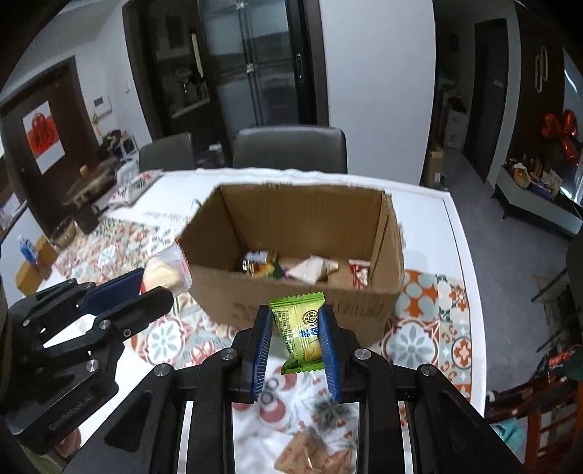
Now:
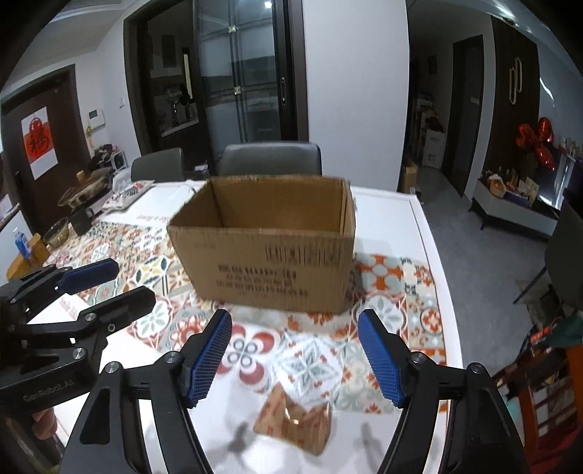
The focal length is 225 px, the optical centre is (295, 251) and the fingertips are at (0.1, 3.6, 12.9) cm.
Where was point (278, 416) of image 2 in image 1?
[301, 463]
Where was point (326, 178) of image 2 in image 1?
[362, 187]
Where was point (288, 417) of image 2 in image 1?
[310, 466]
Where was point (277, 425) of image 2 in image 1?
[298, 469]
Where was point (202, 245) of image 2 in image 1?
[215, 286]
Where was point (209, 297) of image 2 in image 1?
[224, 321]
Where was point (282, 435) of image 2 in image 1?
out of view
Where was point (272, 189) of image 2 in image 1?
[295, 198]
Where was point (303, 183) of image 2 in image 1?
[333, 193]
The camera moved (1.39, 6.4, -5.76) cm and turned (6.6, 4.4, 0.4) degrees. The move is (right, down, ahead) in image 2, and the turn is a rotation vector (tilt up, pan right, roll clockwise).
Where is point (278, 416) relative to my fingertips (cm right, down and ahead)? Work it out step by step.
In image 1: (301, 463)
Lens distortion: too large to triangulate
Estimated depth ~ 18.4 cm
Right of the camera ~ -1.7 cm
Down from the camera ~ 16.9 cm
Offset = (right, down, depth) - fingertips = (-1.7, 16.9, 18.4) - (0.1, 3.6, 12.9) = (-1.8, 13.3, 5.5) cm
Is that point where the fingertips would close? no
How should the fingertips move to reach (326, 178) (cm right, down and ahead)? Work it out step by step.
In image 1: (362, 187)
Lens distortion: small
Without the rotation = (362, 187) rotated by (-6.6, -4.4, -0.4) degrees = (342, 215)
Disparity in y = 215 - 178 = 37 px
Pixels from centre = 215 - 251 = -36 px
Depth = (focal length * move down - pixels from centre * move ahead) / disparity = (225 * 6.4 - (-36) * (-5.76)) / 37 = (1440 - 207.36) / 37 = 1232.64 / 37 = 33.3 cm
Right of the camera ~ 4.9 cm
Down from the camera ~ -11.3 cm
Offset = (right, down, depth) - fingertips = (4.9, -11.3, 33.3) - (0.1, 3.6, 12.9) = (4.8, -14.9, 20.4) cm
Is that point where the fingertips would close? no
